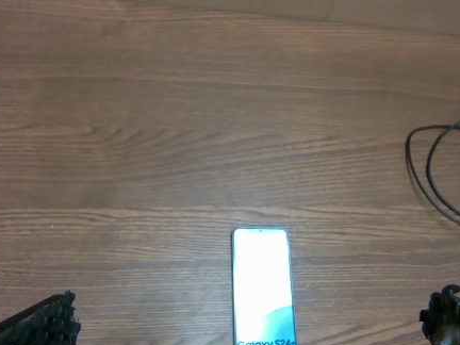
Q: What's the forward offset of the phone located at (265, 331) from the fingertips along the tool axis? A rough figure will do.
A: 9in
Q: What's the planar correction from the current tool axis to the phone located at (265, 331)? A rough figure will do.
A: Right: 1in / down: 10in
